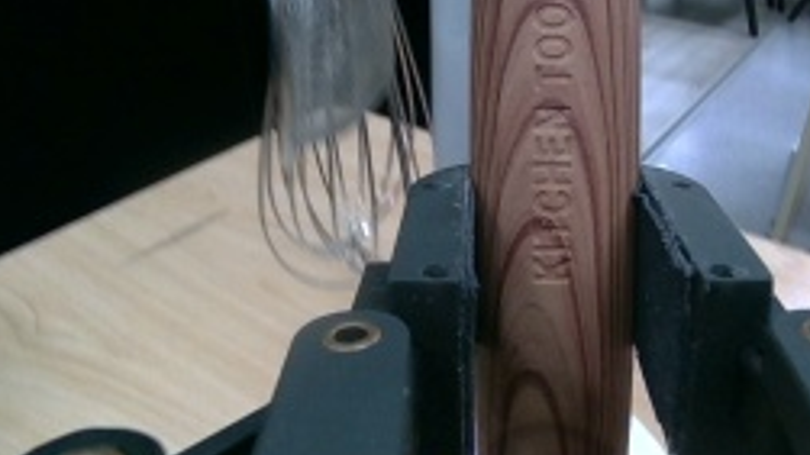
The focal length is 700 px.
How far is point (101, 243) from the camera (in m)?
0.488
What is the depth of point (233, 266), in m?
0.474
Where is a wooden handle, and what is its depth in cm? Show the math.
Location: (556, 17)
Edges: (475, 180), (634, 180)
Size in the image = 634 − 475 = 159 px
Real size ≈ 2.2 cm
Distance = focal length × real size / size in the image = 700 × 2.2 / 159 = 9.7 cm
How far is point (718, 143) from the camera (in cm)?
217.2
